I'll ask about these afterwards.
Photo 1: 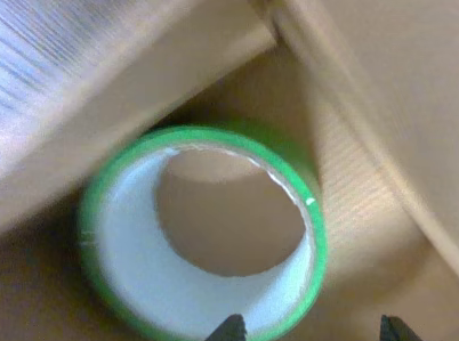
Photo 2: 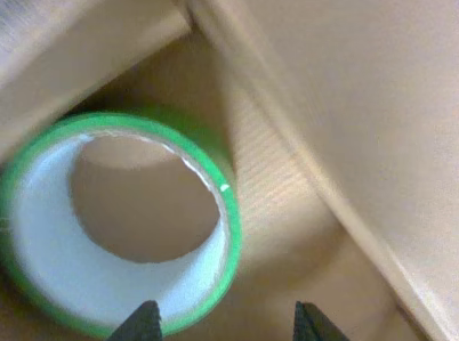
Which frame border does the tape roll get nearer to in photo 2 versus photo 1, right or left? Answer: left
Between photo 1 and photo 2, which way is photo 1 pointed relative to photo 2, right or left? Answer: left
